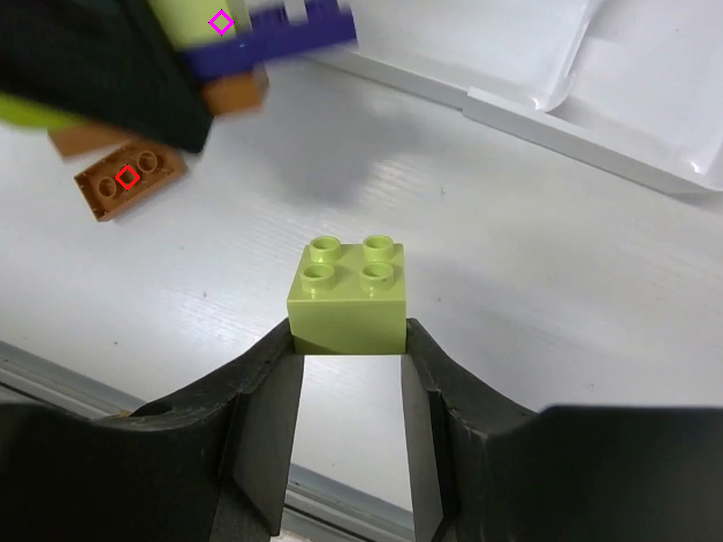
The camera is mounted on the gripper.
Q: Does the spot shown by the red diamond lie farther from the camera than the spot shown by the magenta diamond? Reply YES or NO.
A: YES
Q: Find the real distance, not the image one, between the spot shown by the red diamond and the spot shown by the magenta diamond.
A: about 7.6 inches
